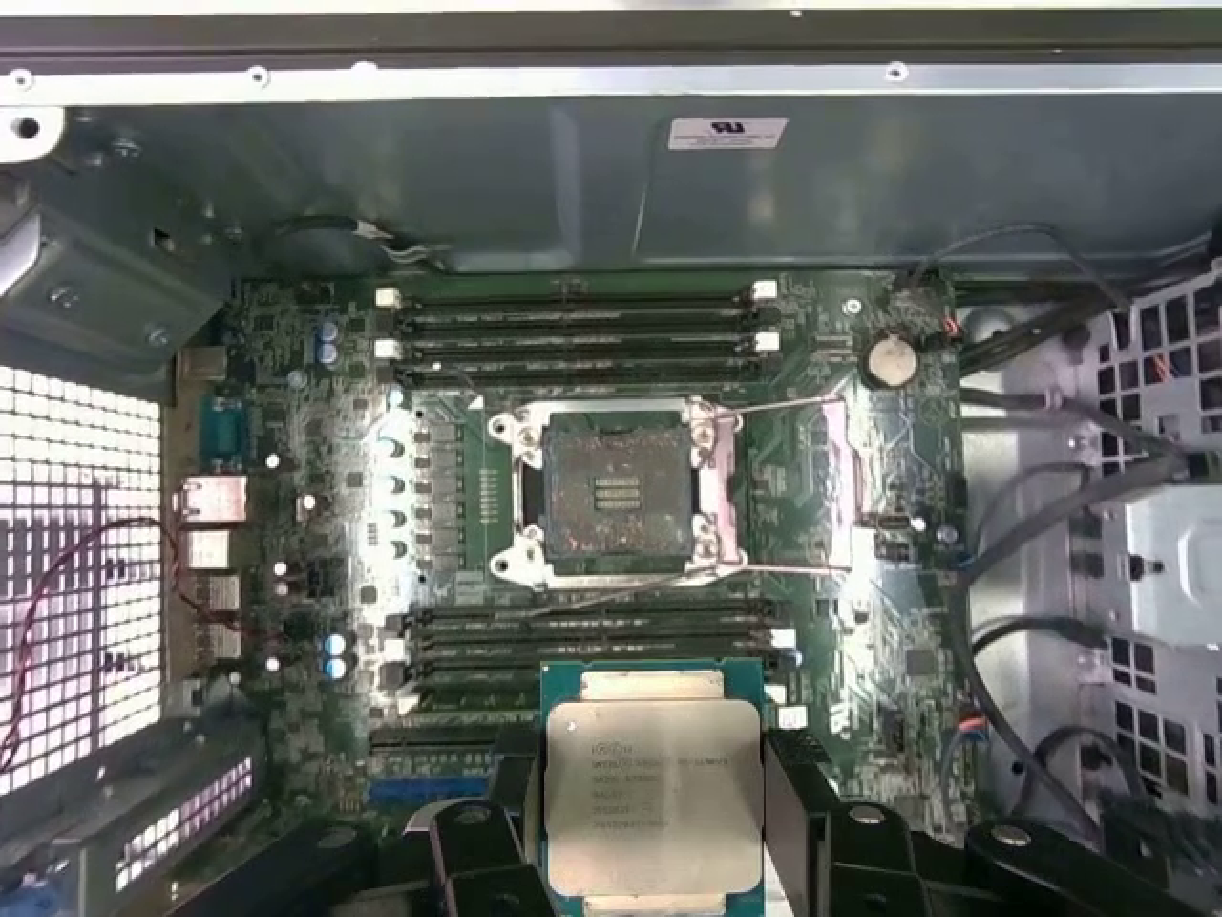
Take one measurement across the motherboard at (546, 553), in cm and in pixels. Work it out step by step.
True size ~ 30.2 cm
Opposite edges: (188, 553), (963, 553)
Apparent size = 963 - 188 = 775 px
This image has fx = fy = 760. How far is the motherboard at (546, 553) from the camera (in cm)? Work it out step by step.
Depth = focal length * true size / apparent size = 760 * 30.2 / 775 = 29.6 cm
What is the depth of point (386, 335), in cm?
29.6
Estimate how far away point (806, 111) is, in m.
0.180
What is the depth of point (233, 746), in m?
0.277
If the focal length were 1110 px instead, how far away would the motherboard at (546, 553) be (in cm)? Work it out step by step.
Depth = focal length * true size / apparent size = 1110 * 30.2 / 775 = 43.3 cm
